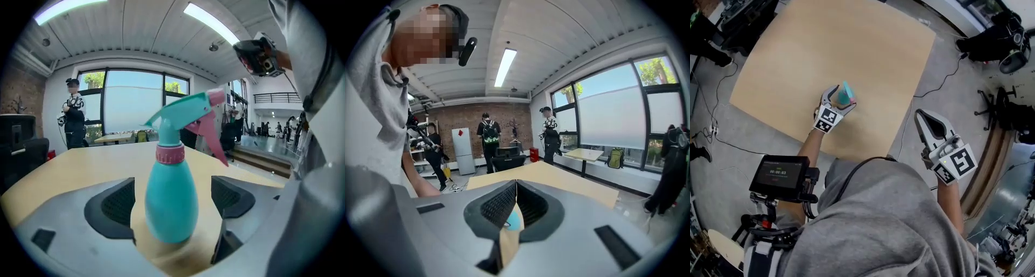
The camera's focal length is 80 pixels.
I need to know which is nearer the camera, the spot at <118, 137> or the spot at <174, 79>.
the spot at <118, 137>

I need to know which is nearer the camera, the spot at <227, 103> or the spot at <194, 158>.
the spot at <194, 158>

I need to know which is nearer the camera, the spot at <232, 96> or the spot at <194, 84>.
the spot at <194, 84>

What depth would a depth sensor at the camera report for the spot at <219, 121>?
approx. 289 centimetres

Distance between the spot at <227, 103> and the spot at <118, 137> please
approx. 460 centimetres

